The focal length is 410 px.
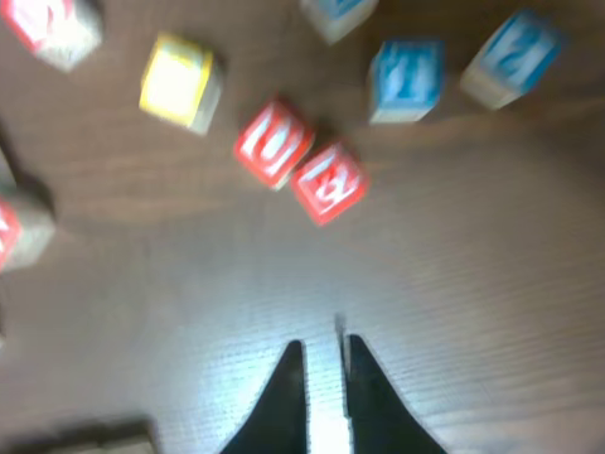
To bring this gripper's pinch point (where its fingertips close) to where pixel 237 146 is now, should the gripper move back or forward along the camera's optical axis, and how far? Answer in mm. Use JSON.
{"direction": "forward", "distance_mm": 118}

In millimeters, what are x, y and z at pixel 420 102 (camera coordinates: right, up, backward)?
(61, 64, -210)

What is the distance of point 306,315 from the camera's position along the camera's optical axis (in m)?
0.246

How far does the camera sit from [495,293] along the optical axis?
24.3cm

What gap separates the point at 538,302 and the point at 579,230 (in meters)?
0.050

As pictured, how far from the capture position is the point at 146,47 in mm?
242

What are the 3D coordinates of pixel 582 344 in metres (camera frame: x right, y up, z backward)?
(0.172, -0.072, -0.243)

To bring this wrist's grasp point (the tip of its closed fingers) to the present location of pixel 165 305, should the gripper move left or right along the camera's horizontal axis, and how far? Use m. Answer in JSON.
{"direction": "left", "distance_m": 0.085}

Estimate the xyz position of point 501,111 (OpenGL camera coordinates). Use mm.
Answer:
(118, 69, -239)

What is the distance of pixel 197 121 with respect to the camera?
0.222 meters

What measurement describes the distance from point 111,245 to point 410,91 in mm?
192

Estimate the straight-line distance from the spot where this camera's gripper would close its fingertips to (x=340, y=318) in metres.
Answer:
0.153

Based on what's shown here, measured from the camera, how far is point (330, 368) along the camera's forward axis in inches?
9.73

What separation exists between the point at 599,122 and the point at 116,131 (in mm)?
288

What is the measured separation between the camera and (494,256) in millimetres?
242

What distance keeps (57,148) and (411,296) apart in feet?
0.752

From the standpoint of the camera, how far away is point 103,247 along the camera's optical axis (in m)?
0.247

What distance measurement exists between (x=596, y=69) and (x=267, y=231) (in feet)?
0.719

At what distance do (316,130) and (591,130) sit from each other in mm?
165

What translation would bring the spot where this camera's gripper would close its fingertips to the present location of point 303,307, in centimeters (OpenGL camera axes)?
(-0.2, -1.4, -15.1)

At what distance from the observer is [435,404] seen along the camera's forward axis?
0.247 metres

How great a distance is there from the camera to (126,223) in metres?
0.246
